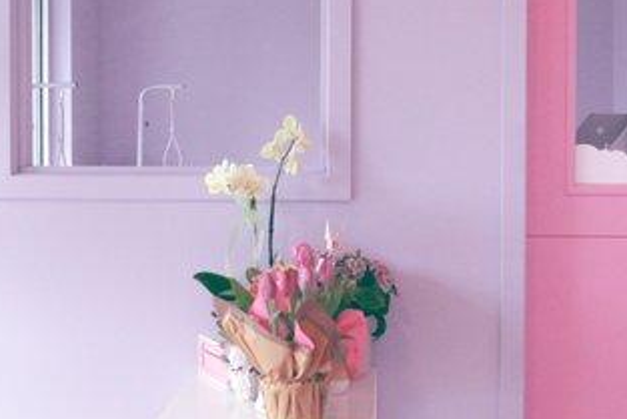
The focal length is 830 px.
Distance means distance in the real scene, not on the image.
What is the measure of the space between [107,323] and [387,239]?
2.62 ft

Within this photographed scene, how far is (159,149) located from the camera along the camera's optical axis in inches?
93.4

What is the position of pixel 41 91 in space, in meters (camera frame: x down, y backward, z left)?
(-0.34, -2.38, 0.78)

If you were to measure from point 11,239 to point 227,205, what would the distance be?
1.99ft

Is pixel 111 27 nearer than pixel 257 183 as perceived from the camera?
No

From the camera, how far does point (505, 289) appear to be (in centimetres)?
221

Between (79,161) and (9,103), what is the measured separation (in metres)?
0.25

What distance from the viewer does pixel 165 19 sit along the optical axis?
7.73 feet

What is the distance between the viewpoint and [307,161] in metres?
2.29

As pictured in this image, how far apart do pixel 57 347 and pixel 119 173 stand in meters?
0.51

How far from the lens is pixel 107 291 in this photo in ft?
7.55

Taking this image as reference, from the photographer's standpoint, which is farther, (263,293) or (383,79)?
(383,79)

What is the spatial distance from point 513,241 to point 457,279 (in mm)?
180

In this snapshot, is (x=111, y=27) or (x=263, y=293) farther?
(x=111, y=27)

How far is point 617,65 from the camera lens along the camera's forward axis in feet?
7.36

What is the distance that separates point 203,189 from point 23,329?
0.63 meters

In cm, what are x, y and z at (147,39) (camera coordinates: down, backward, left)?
(-49, -237, 47)

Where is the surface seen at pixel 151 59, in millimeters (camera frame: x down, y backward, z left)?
(-430, -2372, 463)

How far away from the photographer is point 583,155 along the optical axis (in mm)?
2258

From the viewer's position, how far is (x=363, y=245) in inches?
88.1

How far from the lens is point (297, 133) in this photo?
2.06 metres
